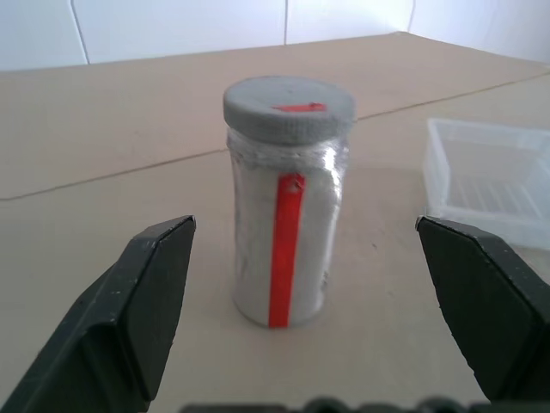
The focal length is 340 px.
> what is distance between the jar and the grey lid
approximately 0.045m
> I'd like the real length of the jar, please.
approximately 0.122m
> To pick up the jar, how wide is it across?
approximately 0.048m
> How far from the camera would you say the jar is?
approximately 0.144m
